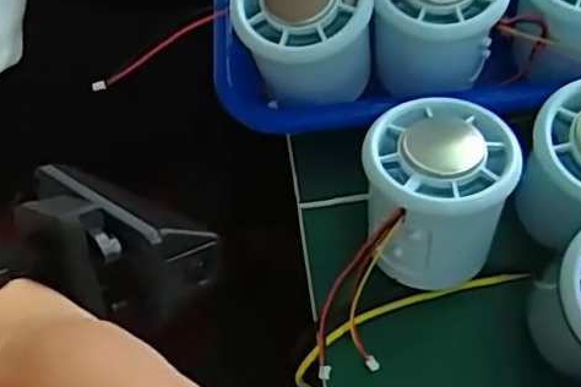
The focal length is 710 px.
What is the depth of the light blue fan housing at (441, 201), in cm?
28.0
